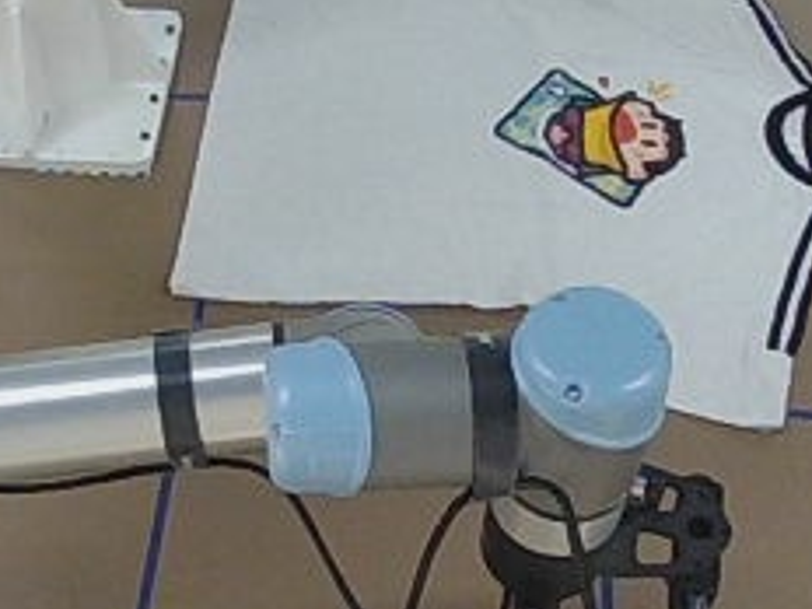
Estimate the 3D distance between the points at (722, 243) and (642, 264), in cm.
9.0
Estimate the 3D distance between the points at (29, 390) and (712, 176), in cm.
92.5
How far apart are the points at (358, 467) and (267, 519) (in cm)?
55.9
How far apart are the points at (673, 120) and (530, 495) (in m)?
0.92
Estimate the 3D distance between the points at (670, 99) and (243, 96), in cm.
48.9
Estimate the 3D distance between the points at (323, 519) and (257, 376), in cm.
44.8
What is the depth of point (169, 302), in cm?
130.5
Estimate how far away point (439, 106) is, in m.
1.48
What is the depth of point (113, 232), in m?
1.36
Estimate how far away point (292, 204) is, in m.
1.38
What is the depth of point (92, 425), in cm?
72.8
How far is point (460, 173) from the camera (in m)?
1.41
